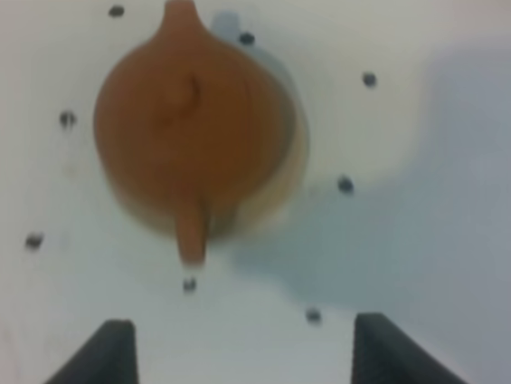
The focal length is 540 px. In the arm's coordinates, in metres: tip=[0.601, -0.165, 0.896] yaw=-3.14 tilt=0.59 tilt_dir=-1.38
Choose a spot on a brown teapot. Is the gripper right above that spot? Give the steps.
Brown teapot: at (190, 132)
Spot straight below the gripper: (268, 322)
Offset right in the picture ≈ -0.028 m
Offset up in the picture ≈ 0.079 m
Picture right, in the arm's axes = (cos(yaw), sin(yaw)) = (cos(-3.14), sin(-3.14)) = (-1.000, -0.002)
Picture up, in the arm's axes = (-sin(yaw), cos(yaw)) = (0.002, -1.000)
Move = offset right × picture right + offset up × picture up = -0.028 × (-1.000, -0.002) + 0.079 × (0.002, -1.000) = (0.028, -0.079) m
New position = tip + move = (0.601, -0.165) + (0.028, -0.079) = (0.629, -0.244) m
Distance to move = √(0.028² + (-0.079)²) = 0.084 m
Lined up (within 0.02 m)? 0.084 ≥ 0.02, so no
